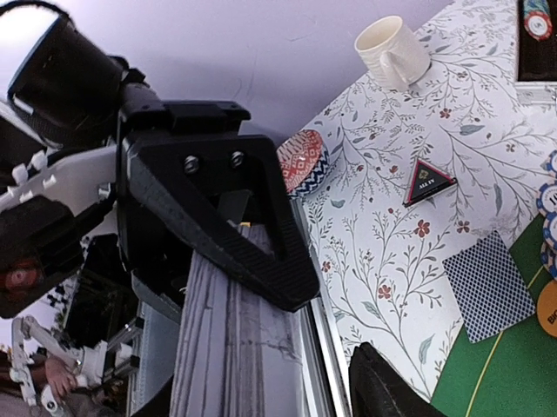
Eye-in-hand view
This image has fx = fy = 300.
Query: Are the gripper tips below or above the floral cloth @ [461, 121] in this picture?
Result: The gripper tips appear below the floral cloth @ [461, 121] in the picture.
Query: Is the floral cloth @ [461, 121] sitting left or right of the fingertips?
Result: My answer: right.
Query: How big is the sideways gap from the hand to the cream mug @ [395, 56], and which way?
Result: Estimate: 6.5 inches right.
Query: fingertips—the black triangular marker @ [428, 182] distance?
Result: I estimate 10.8 inches.
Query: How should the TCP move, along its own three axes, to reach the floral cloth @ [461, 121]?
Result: Move 8.7 inches right, 2.1 inches up and 10.2 inches forward.
